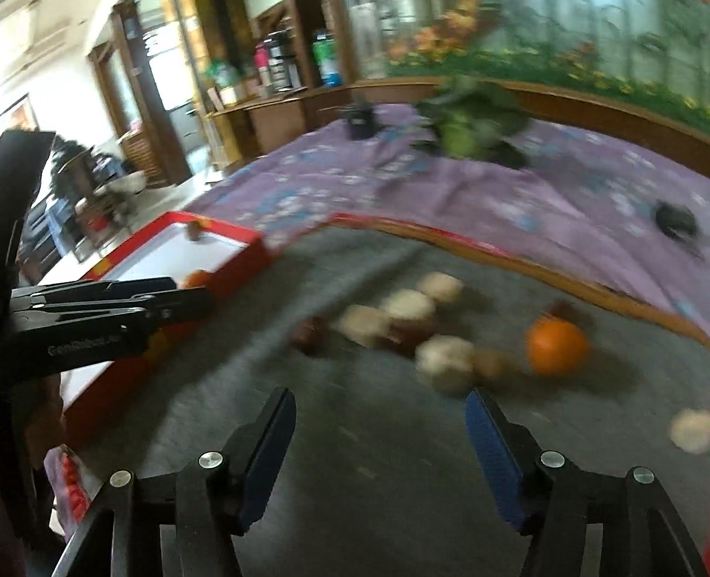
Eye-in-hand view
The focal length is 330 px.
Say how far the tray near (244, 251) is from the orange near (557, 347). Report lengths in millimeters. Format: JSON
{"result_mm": 245}
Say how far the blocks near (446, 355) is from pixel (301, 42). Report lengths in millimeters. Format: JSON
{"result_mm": 1739}
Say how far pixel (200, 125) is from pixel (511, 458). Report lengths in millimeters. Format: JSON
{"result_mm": 2536}
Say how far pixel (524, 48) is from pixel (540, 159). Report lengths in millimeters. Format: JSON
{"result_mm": 976}
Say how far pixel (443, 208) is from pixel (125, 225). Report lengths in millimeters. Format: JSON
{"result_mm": 3392}
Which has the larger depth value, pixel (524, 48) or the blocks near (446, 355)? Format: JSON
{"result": "pixel (524, 48)"}
